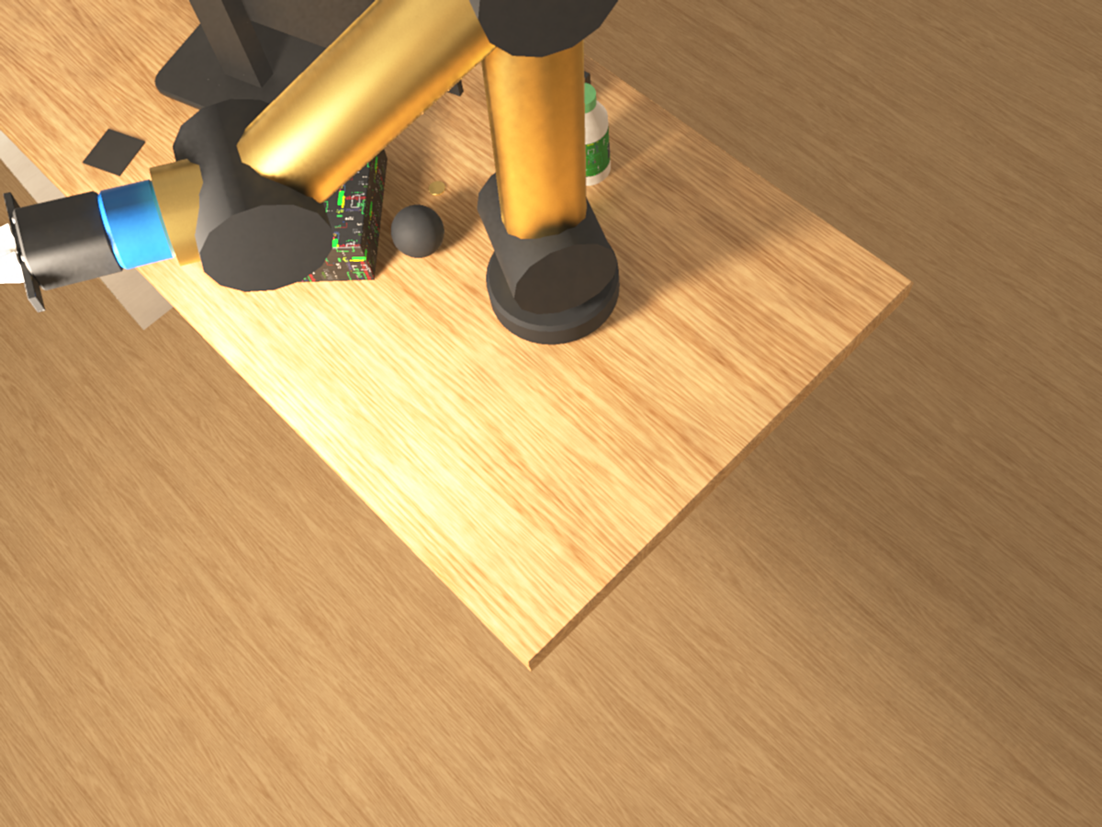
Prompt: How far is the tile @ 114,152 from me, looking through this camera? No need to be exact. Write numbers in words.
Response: Four feet.

